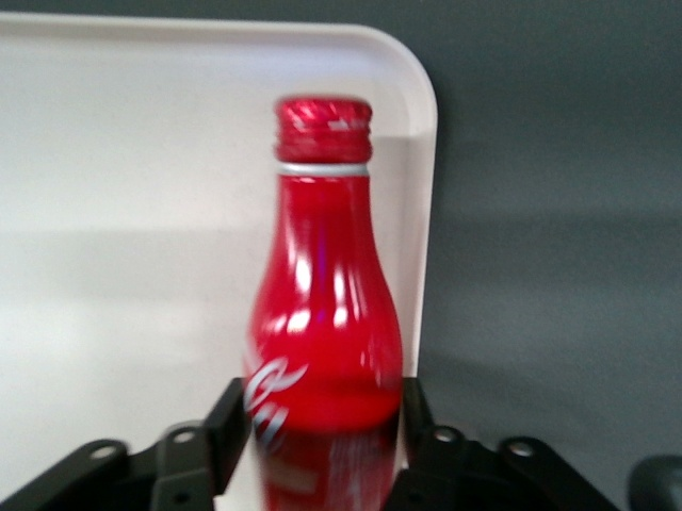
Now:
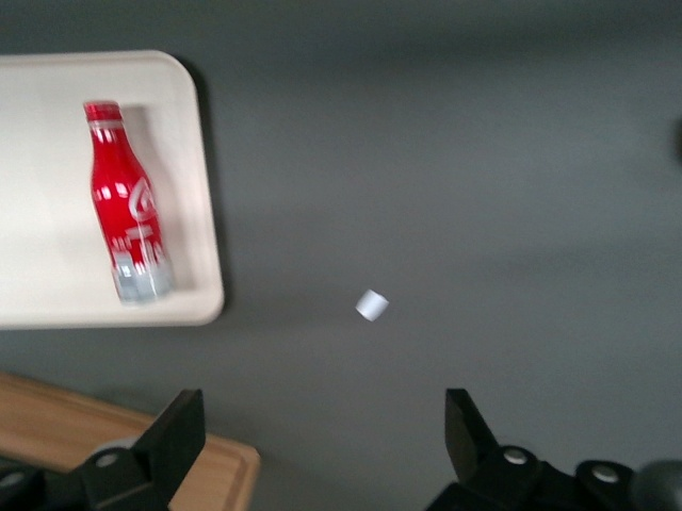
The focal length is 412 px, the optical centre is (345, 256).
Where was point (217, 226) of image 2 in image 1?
hidden
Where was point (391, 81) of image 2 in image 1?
out of view
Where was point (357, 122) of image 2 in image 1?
out of view
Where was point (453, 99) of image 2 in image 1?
out of view
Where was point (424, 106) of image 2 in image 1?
out of view
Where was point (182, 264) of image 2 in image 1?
out of view
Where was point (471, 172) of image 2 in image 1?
out of view
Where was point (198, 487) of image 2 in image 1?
out of view
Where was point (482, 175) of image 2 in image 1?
out of view
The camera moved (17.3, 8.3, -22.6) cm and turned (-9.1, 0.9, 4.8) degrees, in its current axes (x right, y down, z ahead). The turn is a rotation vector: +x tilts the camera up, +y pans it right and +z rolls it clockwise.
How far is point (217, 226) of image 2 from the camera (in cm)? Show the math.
Same point in image 1: hidden, so can't triangulate
Depth by eye ≈ 42.1 cm
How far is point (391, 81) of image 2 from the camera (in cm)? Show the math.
Same point in image 1: out of view, so can't triangulate
Depth by eye ≈ 37.8 cm
